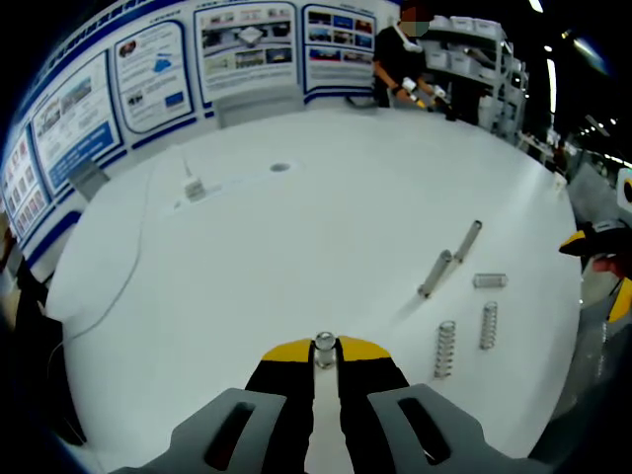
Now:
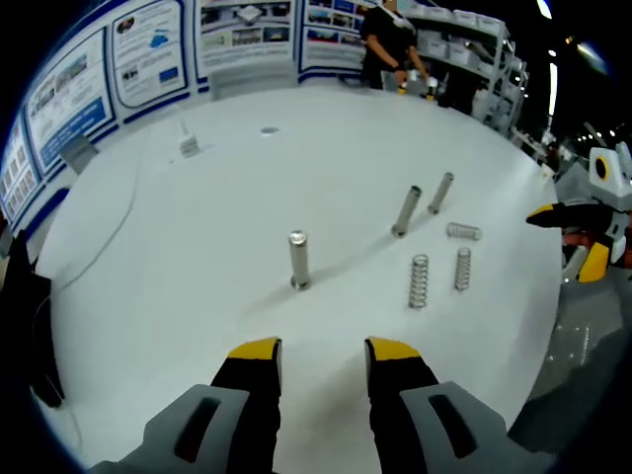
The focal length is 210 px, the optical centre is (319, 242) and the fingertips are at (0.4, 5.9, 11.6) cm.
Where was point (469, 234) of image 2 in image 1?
[495, 282]
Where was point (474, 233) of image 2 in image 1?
[500, 280]
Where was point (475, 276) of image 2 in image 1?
[501, 332]
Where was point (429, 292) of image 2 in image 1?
[455, 356]
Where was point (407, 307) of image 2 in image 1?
[433, 377]
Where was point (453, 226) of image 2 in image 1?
[480, 277]
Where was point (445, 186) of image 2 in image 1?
[473, 236]
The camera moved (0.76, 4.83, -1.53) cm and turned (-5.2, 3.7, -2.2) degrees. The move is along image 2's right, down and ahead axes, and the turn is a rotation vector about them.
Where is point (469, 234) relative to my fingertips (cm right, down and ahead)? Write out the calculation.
In image 1: (495, 282)
Lens distortion: too large to triangulate
Depth ≈ 21.4 cm
Right of the camera ≈ 18.7 cm
Down from the camera ≈ -0.9 cm
Offset = (right, down, depth) − fingertips = (18.7, -0.9, 21.4) − (0.4, 5.9, 11.6) = (18.3, -6.8, 9.8) cm
Is that point where the fingertips would close? no
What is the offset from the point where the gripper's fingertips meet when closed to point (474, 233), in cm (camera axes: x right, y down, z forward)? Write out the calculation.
In image 1: (500, 280)
Lens distortion: too large to triangulate
Depth ≈ 21.4 cm
Right of the camera ≈ 19.6 cm
Down from the camera ≈ -1.1 cm
Offset = (right, down, depth) − fingertips = (19.6, -1.1, 21.4) − (0.4, 5.9, 11.6) = (19.2, -7.0, 9.8) cm
Is that point where the fingertips would close? no
